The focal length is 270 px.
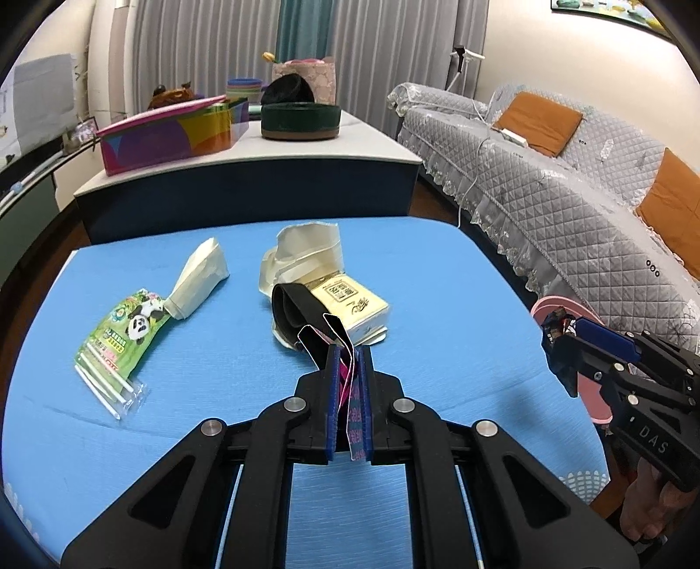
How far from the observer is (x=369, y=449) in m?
0.063

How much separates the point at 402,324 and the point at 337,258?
9.3 cm

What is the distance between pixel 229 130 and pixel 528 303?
0.957 meters

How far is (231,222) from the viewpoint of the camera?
0.367 metres

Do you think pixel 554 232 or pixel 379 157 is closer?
pixel 379 157

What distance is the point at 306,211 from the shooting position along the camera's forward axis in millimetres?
385

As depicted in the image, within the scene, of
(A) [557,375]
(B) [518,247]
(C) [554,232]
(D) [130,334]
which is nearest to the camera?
(A) [557,375]

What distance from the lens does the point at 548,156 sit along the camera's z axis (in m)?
0.979

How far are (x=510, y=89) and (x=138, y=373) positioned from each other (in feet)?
7.223

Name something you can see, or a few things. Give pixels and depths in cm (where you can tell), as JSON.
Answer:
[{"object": "panda packet", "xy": [120, 337]}, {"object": "blue-covered bench", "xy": [437, 272], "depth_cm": 33.1}]

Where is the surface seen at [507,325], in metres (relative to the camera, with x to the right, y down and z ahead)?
(0.182, 0.046, 0.272)

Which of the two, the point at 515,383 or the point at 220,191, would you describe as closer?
the point at 515,383

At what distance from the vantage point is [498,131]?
3.833 ft

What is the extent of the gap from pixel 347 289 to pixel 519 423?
0.206 meters

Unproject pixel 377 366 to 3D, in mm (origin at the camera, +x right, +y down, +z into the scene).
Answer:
(23, 70, 225)

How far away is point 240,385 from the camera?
195 millimetres

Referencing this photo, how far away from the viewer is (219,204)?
34.5 cm

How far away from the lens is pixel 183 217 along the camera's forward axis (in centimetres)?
34.1
